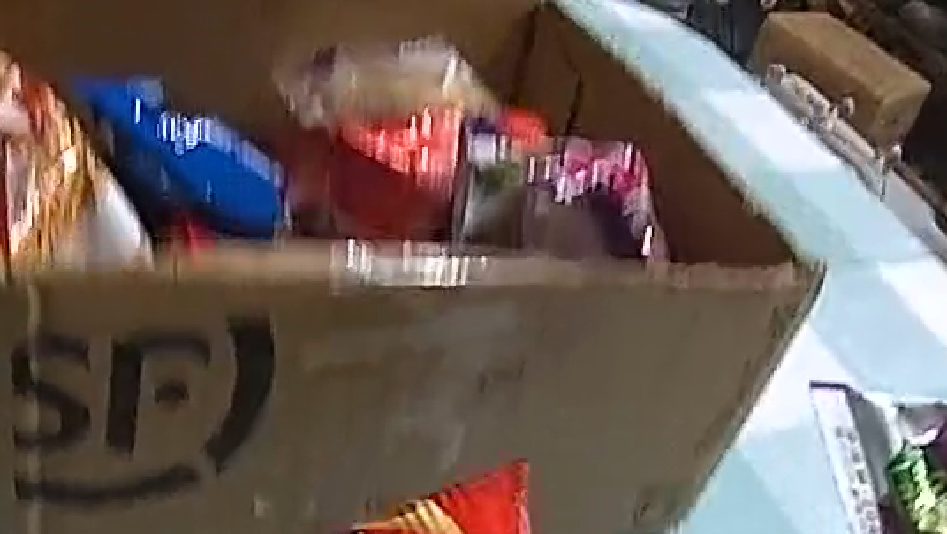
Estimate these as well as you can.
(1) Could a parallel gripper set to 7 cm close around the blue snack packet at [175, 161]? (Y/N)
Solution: Y
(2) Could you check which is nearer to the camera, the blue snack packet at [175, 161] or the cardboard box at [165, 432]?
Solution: the cardboard box
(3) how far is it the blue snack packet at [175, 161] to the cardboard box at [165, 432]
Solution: 8.5 cm
